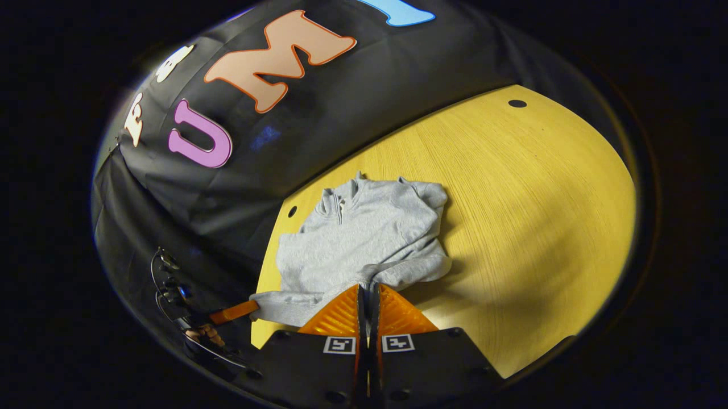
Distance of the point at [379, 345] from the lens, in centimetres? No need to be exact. About 6 cm
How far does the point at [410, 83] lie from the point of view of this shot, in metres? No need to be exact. About 0.35 m
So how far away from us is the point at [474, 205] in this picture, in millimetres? About 253 mm
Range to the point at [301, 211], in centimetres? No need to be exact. About 60 cm
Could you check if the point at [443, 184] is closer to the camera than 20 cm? No
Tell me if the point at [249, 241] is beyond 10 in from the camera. Yes
